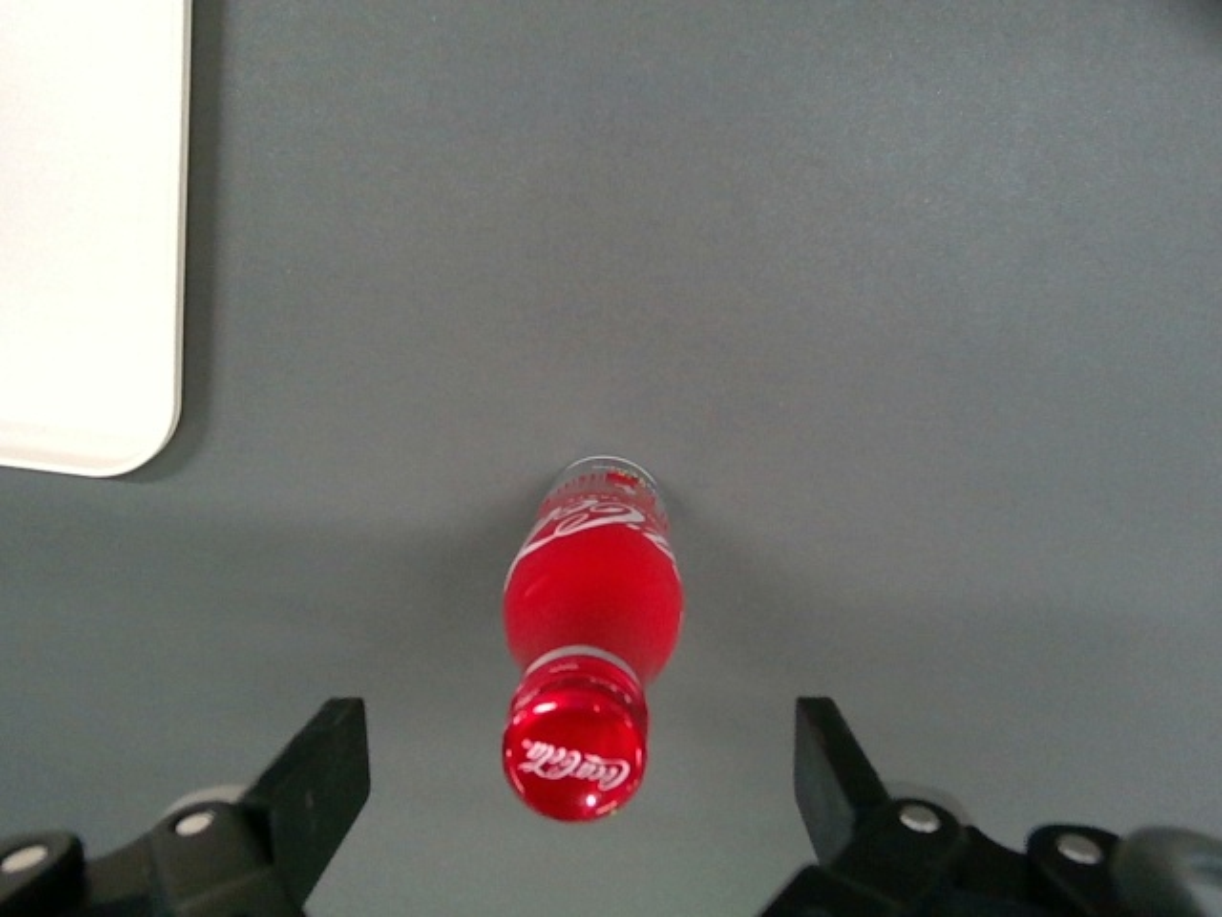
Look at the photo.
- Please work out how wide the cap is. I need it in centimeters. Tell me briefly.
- About 2.7 centimeters across.
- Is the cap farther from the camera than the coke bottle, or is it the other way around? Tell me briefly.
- The coke bottle is the farther one.
